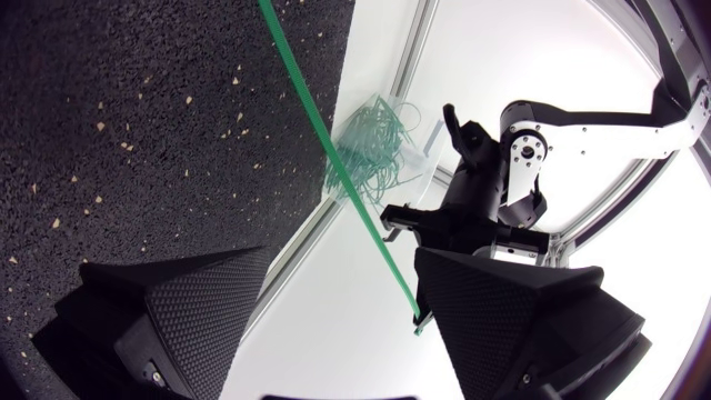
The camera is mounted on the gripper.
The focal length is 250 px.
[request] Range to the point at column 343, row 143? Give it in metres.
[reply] About 0.413 metres.
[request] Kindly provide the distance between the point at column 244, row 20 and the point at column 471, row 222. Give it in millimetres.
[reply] About 221 millimetres.
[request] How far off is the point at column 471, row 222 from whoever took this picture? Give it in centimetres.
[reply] About 18.3 centimetres.
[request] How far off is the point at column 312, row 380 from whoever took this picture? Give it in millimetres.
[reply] About 409 millimetres.
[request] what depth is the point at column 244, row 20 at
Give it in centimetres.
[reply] About 12.7 centimetres.
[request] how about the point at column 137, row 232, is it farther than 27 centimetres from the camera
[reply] No.
